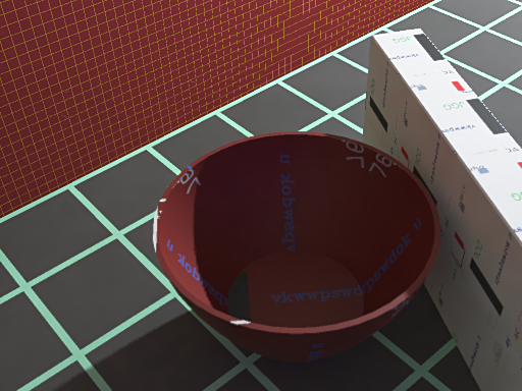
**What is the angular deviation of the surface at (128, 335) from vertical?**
about 90 deg

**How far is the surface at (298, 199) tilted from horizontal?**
about 63 deg

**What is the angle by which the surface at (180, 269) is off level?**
about 67 deg

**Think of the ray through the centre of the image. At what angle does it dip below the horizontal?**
about 42 deg

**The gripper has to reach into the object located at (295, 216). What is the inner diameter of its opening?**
about 120 mm

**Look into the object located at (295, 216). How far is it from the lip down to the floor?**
about 58 mm

